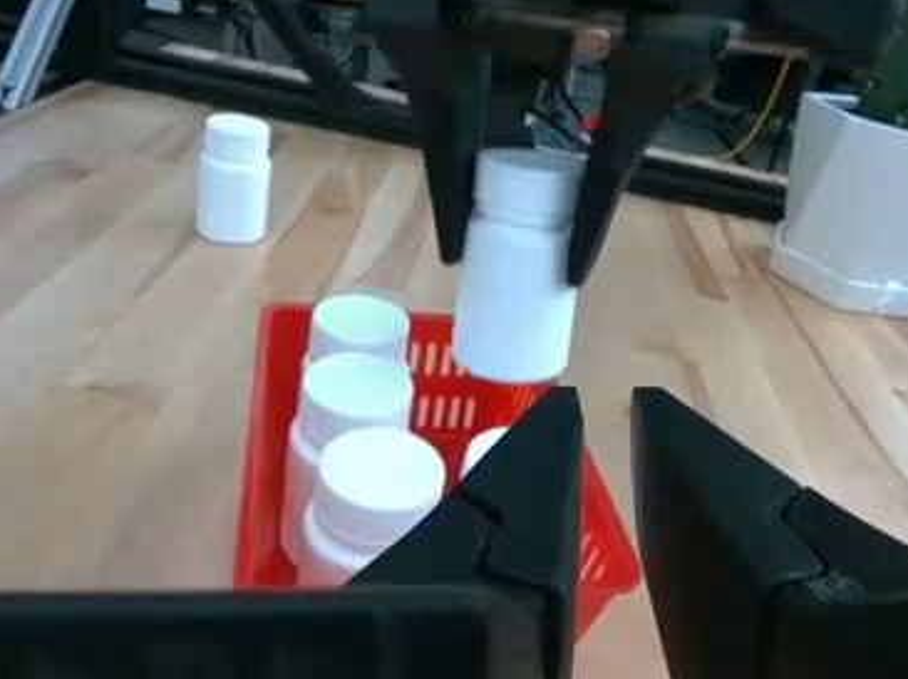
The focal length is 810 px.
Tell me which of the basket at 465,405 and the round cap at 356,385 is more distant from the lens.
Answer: the basket
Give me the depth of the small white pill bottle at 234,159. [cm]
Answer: 47.5 centimetres
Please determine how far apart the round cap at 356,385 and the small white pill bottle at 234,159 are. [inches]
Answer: 10.5 inches
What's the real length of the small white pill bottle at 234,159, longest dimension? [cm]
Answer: 7.8 centimetres
